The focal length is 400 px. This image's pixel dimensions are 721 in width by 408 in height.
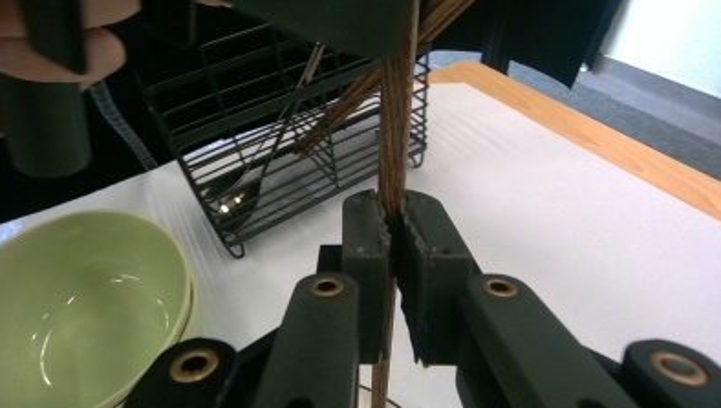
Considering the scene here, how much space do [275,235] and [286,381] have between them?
30.3 centimetres

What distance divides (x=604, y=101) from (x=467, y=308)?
1852 mm

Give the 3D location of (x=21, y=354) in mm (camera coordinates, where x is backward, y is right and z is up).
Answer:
(-232, -202, -89)

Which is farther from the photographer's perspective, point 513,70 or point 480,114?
point 513,70

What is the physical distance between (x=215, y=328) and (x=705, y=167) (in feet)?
5.219

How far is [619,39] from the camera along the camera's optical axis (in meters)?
1.624

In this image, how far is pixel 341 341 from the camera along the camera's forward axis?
58 millimetres

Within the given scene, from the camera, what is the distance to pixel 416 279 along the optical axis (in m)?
0.083

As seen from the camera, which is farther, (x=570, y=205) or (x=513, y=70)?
(x=513, y=70)

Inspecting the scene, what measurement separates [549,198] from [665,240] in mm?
89

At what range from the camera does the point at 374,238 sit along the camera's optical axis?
86mm

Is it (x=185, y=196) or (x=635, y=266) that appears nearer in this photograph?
(x=635, y=266)

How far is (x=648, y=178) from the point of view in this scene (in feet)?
1.286

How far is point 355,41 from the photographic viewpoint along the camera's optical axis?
65 millimetres

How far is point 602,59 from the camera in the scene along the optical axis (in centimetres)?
170.5

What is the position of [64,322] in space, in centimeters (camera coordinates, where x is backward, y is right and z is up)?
(-25.5, -19.3, -7.8)

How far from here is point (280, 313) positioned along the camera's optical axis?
0.956 ft

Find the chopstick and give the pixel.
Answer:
[394,119]
